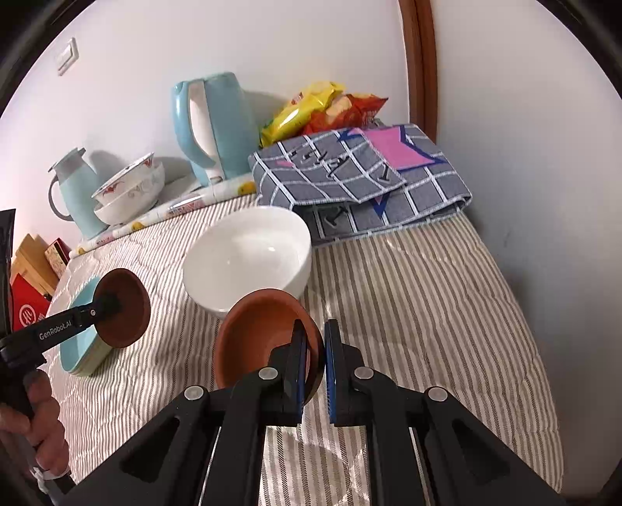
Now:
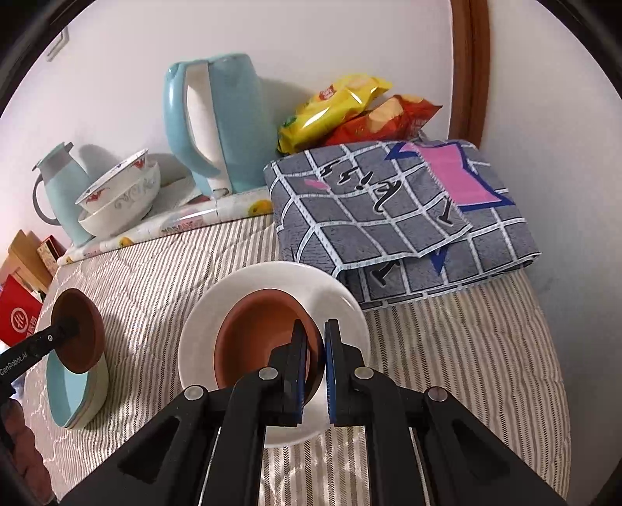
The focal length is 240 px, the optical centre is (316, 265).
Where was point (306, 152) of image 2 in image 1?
[278, 143]
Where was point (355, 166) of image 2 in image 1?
[313, 148]
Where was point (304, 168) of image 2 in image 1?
[277, 154]
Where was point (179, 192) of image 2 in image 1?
[181, 187]
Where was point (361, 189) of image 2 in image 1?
[318, 164]
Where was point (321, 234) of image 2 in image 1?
[283, 188]
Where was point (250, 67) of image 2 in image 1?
[235, 82]
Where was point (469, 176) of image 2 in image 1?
[406, 147]
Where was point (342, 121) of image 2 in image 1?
[308, 120]
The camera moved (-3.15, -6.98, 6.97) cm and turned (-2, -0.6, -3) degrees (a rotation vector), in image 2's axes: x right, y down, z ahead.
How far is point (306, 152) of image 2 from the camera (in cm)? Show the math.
Match in image 1: (278, 143)
Lens distortion: too large to triangulate
Estimated depth ≈ 24.9 cm
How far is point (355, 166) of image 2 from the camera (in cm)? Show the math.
Match in image 1: (313, 148)
Lens distortion: too large to triangulate
Estimated depth ≈ 23.3 cm
